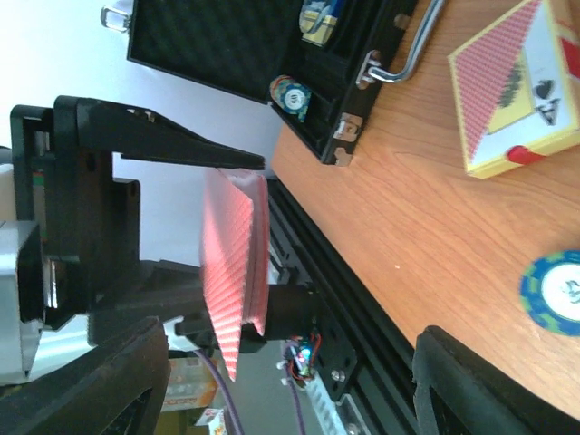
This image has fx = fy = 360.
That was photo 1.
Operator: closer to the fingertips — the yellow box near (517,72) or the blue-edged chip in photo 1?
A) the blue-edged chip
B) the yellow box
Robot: A
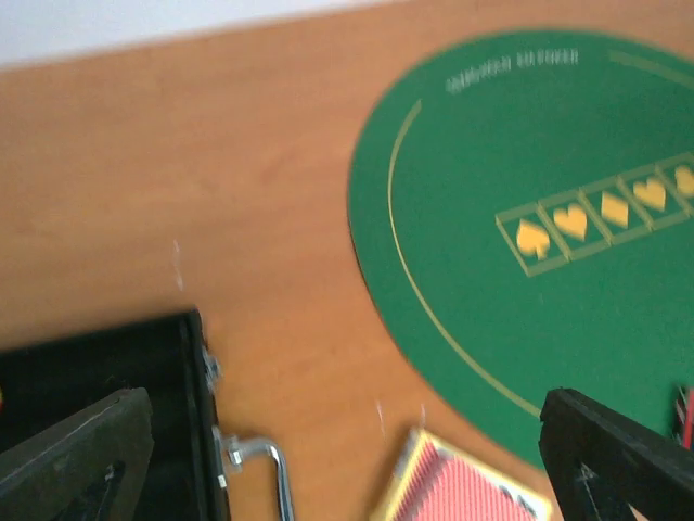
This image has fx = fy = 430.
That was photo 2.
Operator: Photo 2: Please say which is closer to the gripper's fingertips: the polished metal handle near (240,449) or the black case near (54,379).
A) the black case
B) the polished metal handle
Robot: B
